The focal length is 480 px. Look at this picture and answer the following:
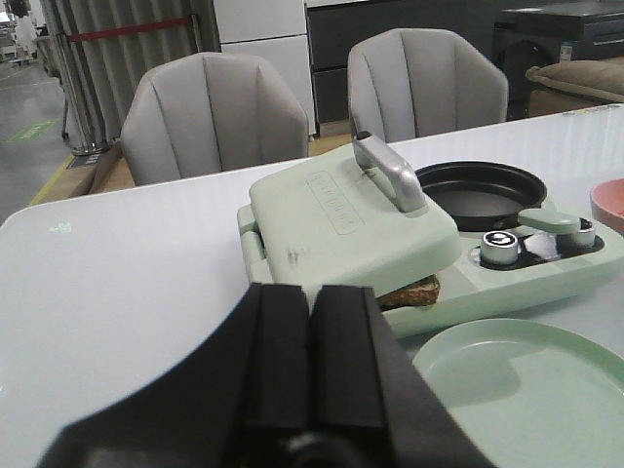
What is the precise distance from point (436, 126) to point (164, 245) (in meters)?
1.004

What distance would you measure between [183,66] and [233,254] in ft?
2.742

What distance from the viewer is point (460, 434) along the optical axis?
0.227 ft

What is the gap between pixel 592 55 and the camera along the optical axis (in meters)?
1.857

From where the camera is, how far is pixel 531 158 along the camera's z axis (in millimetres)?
843

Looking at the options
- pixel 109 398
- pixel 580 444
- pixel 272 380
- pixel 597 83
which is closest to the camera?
pixel 272 380

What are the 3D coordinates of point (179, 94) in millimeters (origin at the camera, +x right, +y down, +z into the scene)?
(-360, -320, 1300)

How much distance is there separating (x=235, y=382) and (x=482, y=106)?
1.441 metres

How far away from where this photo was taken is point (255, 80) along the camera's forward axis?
1.310 meters

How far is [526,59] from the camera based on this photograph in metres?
2.113

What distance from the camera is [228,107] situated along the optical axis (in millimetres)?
1332

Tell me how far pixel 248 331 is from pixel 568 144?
935 millimetres

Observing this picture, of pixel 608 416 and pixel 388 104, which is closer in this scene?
pixel 608 416

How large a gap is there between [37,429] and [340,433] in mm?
443

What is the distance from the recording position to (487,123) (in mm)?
1391

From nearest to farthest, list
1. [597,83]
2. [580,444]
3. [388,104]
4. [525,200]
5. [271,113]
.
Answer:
[580,444], [525,200], [271,113], [388,104], [597,83]

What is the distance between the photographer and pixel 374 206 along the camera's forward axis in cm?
45.8

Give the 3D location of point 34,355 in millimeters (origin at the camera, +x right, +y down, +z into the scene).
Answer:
(-288, 148, 499)

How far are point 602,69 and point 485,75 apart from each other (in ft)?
1.779

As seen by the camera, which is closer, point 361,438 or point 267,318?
point 361,438

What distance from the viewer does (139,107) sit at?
1238 millimetres

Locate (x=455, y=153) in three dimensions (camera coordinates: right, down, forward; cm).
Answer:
(26.9, -11.1, 90.4)

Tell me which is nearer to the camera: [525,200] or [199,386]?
[199,386]
